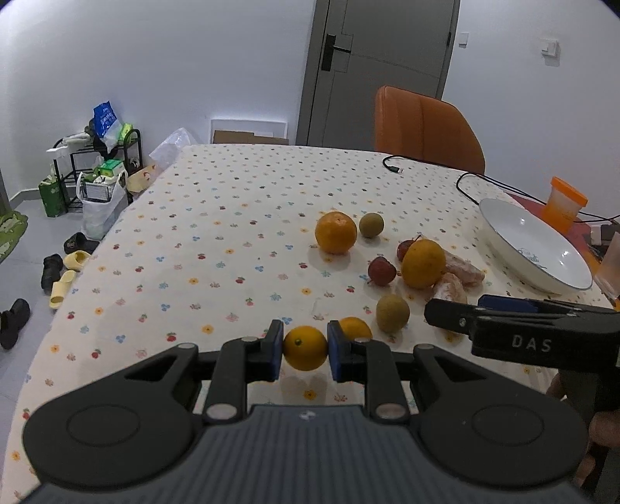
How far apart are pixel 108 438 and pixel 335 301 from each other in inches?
7.49

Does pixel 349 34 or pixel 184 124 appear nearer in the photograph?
pixel 349 34

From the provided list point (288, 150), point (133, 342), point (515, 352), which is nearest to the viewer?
point (515, 352)

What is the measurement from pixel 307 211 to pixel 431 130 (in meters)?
0.634

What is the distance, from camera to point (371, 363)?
85 mm

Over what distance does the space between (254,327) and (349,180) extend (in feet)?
0.989

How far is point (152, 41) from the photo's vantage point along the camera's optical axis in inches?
44.54

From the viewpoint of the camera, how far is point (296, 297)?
0.219m

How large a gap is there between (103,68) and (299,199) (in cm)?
184.6

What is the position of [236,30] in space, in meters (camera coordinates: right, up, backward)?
(-0.393, 1.274, -1.195)

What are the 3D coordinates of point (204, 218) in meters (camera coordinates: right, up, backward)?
(-0.109, 0.043, -0.290)

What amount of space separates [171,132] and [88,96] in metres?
0.689

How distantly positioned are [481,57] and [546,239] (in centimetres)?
140.7

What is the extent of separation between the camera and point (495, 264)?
0.971 feet

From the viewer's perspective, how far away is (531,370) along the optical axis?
0.174m

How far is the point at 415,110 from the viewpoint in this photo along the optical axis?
68.8 centimetres

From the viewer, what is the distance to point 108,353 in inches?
5.86

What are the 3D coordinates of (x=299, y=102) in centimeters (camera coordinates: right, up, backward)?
(-4.4, 91.7, -152.1)

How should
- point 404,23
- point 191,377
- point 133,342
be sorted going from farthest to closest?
point 404,23 → point 133,342 → point 191,377

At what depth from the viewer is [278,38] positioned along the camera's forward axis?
126.4cm

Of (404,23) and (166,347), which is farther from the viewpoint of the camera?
(404,23)

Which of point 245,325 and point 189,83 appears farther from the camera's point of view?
point 189,83

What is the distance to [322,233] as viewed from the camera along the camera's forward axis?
25.4 cm
